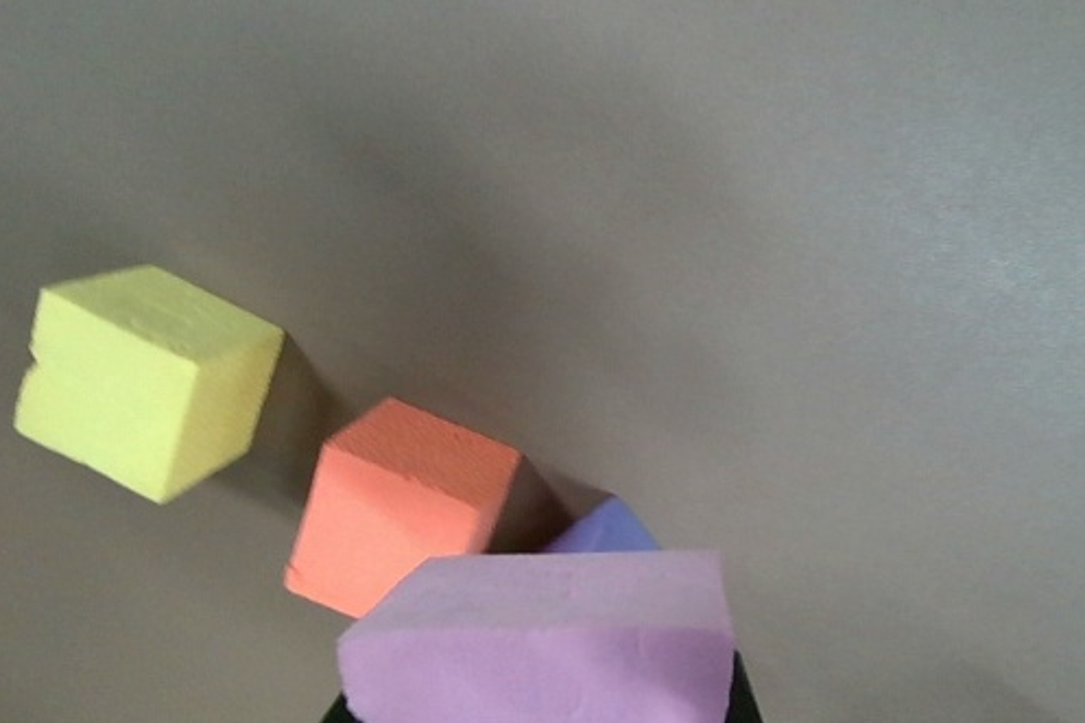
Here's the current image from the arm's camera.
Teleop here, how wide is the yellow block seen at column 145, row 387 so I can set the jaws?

9 cm

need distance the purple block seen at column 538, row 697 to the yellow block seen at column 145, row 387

23 cm

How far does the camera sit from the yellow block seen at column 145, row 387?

30 cm

